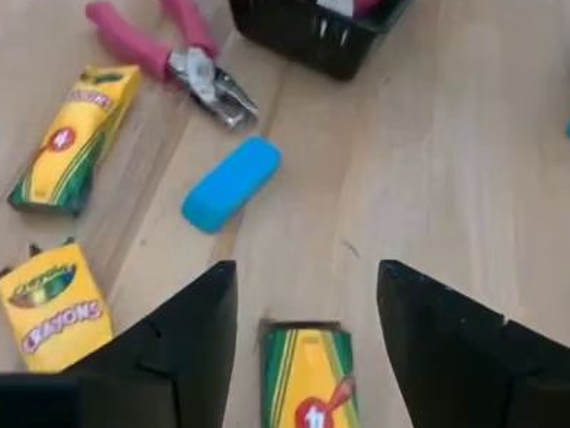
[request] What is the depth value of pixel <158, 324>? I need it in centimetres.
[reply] ~7.2 cm.
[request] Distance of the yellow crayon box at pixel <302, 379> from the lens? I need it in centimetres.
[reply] ~18.4 cm.
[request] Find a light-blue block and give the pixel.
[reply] <229, 183>
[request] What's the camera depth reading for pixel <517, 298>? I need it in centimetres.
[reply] ~23.4 cm.
